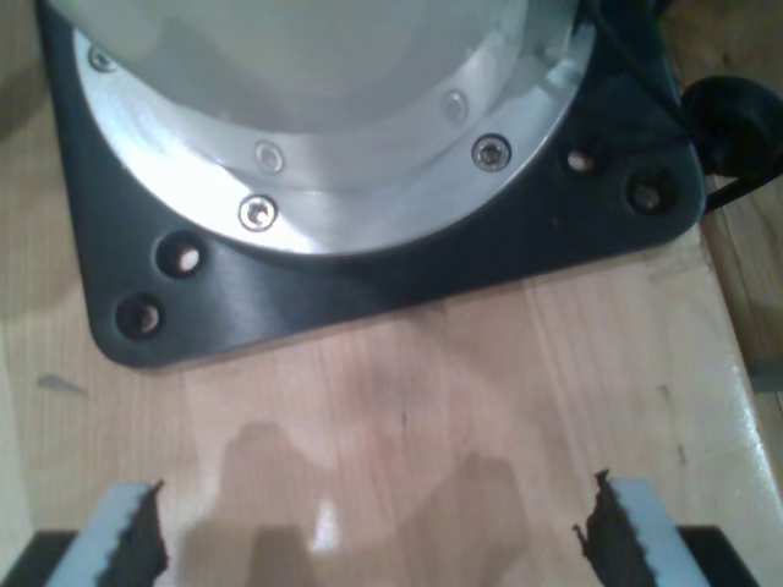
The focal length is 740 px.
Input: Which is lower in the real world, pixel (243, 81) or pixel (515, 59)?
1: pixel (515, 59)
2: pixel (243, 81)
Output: 1
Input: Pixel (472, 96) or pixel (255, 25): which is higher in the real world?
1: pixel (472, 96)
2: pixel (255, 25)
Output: 2
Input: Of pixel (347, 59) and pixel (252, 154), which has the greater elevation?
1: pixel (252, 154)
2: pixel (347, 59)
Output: 2
